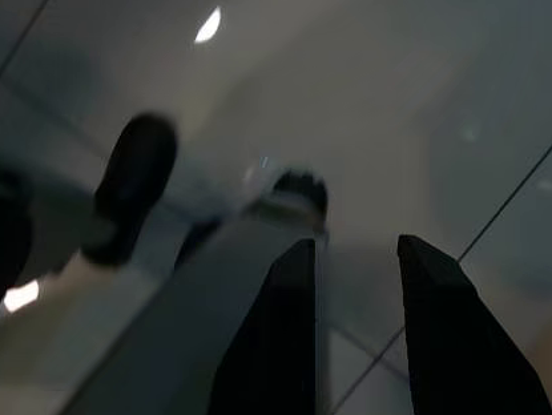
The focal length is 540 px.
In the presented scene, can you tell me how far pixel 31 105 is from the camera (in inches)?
23.81

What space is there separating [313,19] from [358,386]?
39.6cm

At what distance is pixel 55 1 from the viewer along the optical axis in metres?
0.59

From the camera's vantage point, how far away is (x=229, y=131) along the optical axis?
0.58 meters

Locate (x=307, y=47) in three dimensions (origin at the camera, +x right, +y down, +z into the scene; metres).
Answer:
(0.034, -0.171, 0.567)

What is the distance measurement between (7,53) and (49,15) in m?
0.07

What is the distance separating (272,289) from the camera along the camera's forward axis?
0.286 ft

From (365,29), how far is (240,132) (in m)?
0.17

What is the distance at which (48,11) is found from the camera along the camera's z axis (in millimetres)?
593

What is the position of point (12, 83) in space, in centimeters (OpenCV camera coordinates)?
(-29.3, -13.8, 60.4)

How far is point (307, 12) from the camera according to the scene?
1.853ft

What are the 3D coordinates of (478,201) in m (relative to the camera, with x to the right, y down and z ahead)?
(0.218, -0.006, 0.566)

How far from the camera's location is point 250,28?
0.57 m

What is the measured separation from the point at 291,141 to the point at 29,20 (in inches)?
12.57

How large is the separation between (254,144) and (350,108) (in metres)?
0.11

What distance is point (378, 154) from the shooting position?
0.57 meters

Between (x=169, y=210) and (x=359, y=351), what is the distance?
0.26 m

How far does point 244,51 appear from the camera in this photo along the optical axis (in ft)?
1.89
